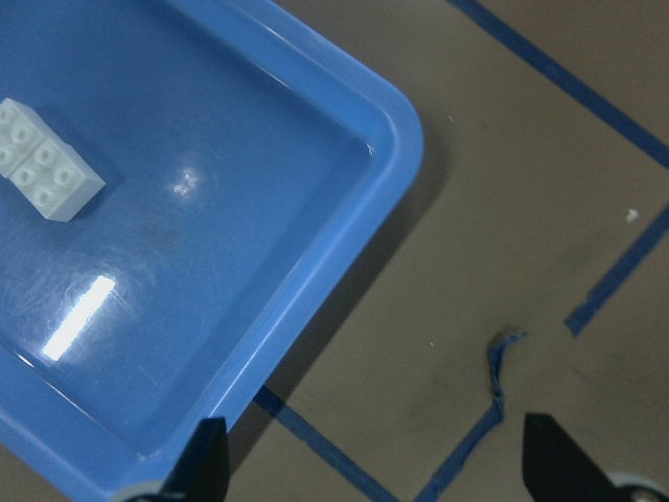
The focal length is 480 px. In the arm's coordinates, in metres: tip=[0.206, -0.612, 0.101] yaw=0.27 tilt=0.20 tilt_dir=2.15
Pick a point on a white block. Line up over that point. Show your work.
White block: pixel (45, 167)
Going straight down, the gripper lands at: (372, 378)
Error right in the image ~ -0.172 m
Error up in the image ~ 0.115 m
Image right, in the arm's axes = (cos(yaw), sin(yaw)) = (cos(0.27), sin(0.27)) = (0.964, 0.267)
Image up, in the arm's axes = (-sin(yaw), cos(yaw)) = (-0.267, 0.964)
Move = error right * image right + error up * image up = -0.172 * (0.964, 0.267) + 0.115 * (-0.267, 0.964) = (-0.197, 0.065) m
Goal = tip + move = (0.206, -0.612) + (-0.197, 0.065) = (0.009, -0.547) m
Length of the move = sqrt((-0.197)**2 + 0.065**2) = 0.207 m
Lined up before the move (within 0.02 m)? 0.207 >= 0.02, so no
